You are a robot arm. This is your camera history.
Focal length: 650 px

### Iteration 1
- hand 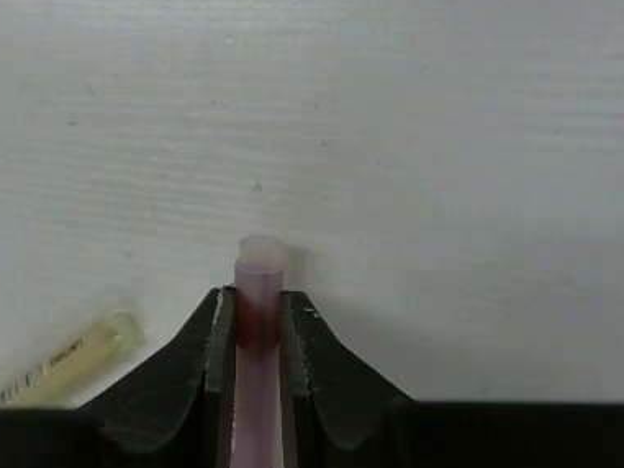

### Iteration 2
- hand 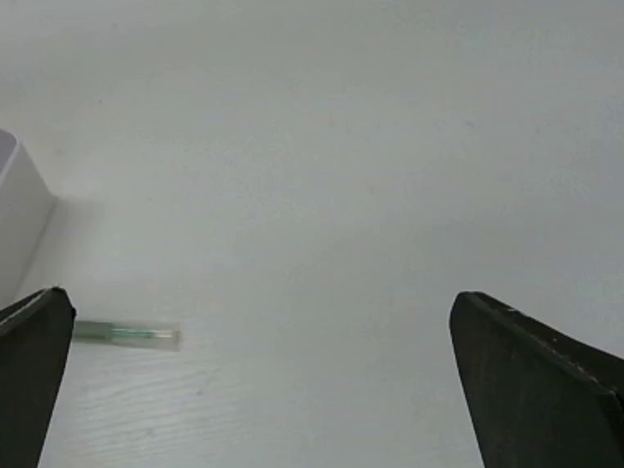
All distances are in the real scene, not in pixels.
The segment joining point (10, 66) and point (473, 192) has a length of 37 centimetres.
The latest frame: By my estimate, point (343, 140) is 46 centimetres from the camera.
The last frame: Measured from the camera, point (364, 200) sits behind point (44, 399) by 31 centimetres.
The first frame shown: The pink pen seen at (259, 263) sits 15 centimetres from the camera.
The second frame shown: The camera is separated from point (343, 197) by 44 centimetres.
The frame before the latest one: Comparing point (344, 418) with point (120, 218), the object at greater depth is point (120, 218).
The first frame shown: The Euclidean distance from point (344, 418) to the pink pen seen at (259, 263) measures 8 centimetres.
